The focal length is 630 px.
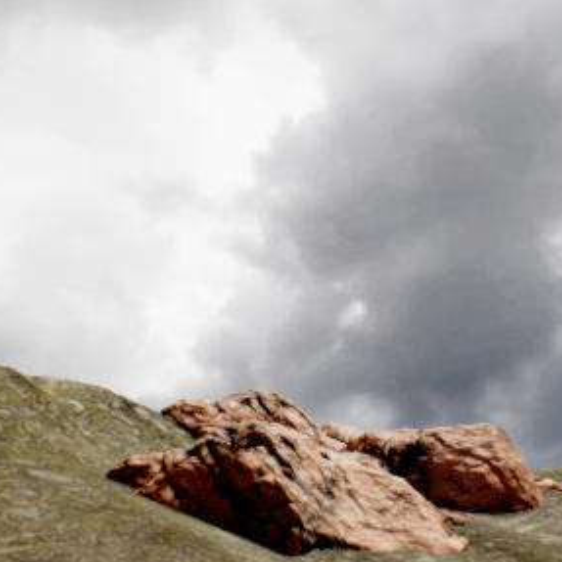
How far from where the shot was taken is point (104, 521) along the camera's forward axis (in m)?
26.7

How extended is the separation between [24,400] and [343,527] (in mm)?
24426

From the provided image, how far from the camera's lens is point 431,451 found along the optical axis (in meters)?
39.8

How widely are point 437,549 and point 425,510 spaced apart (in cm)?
377

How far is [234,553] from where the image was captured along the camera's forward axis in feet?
84.5

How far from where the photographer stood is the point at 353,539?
30.3 meters

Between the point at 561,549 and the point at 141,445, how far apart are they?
99.6ft

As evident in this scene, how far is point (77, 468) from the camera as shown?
1354 inches

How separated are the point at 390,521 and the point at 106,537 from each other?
14.6 m

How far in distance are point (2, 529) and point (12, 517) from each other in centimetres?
121

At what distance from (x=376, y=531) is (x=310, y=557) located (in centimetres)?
452

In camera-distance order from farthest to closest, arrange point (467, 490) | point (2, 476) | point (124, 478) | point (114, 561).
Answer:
point (467, 490) > point (124, 478) > point (2, 476) > point (114, 561)

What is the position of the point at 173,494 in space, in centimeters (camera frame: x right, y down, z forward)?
(-535, 1084, 3174)

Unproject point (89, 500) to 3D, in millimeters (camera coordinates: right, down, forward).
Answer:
(-8812, 10233, 29294)

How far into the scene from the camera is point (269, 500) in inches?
1221

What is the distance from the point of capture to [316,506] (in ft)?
103

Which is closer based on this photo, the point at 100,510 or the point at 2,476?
the point at 100,510

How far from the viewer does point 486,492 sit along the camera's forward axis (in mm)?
36270

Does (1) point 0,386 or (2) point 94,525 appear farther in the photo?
(1) point 0,386

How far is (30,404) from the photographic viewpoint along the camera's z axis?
143ft

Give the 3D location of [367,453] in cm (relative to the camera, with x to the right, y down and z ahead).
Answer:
(555, 1106, 3960)

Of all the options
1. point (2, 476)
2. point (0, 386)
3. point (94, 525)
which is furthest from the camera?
point (0, 386)

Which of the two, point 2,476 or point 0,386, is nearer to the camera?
point 2,476
